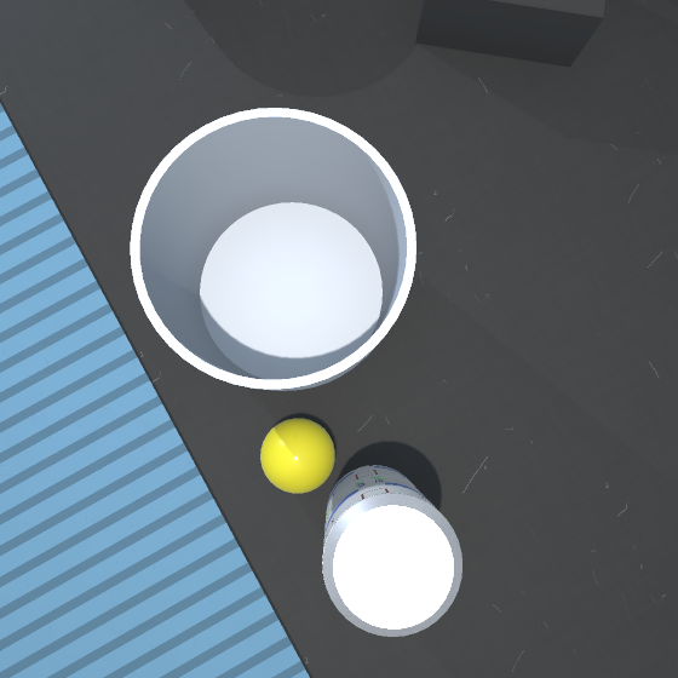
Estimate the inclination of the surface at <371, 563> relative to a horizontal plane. 0°
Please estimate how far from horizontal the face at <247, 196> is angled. 88°
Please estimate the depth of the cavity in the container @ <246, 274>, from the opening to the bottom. 11.7 cm
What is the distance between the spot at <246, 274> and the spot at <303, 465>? 11.4 cm
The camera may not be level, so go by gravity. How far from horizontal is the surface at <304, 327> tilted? 0°
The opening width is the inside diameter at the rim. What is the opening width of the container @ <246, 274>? 10.7 cm
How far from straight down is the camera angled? 5°
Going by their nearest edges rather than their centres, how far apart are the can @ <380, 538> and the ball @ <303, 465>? 0.7 cm
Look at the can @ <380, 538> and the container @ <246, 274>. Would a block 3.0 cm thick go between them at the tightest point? yes
